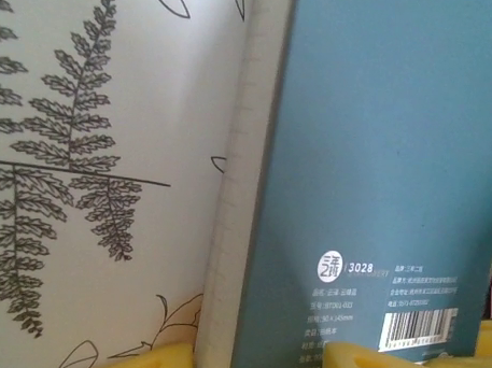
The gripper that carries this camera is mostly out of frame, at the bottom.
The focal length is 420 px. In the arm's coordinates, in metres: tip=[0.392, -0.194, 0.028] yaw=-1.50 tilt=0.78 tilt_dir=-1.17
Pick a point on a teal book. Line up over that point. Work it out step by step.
Teal book: pixel (389, 57)
Where the gripper would land: (260, 361)
Error right in the picture ≈ 0.029 m
Error up in the picture ≈ 0.065 m
Picture right, in the arm's axes = (cos(yaw), sin(yaw)) = (cos(-1.50), sin(-1.50)) = (0.071, -0.997)
Picture up, in the arm's axes = (-sin(yaw), cos(yaw)) = (0.997, 0.071)
Move = error right × picture right + error up × picture up = 0.029 × (0.071, -0.997) + 0.065 × (0.997, 0.071) = (0.067, -0.024) m
Target = tip + move = (0.392, -0.194) + (0.067, -0.024) = (0.459, -0.218) m
Length of the move = √(0.067² + (-0.024)²) = 0.071 m
Lined up to begin with (within 0.02 m)? 0.071 ≥ 0.02, so no
